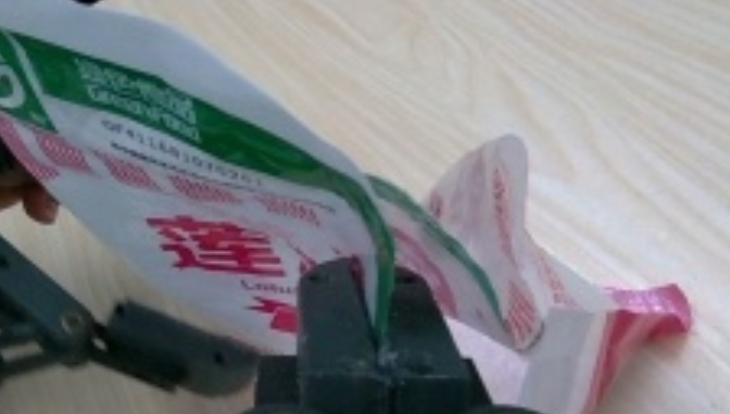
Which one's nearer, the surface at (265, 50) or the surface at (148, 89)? The surface at (148, 89).
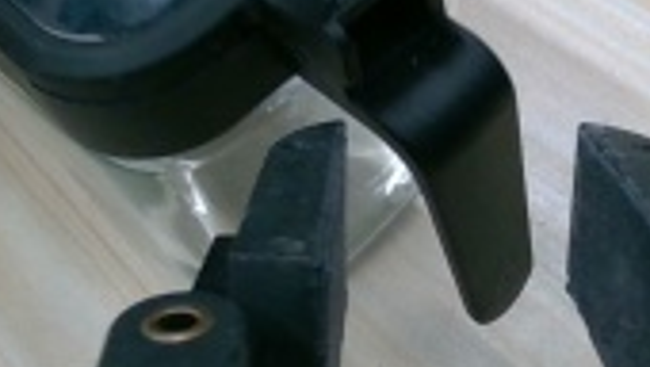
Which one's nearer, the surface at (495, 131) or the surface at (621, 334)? The surface at (621, 334).
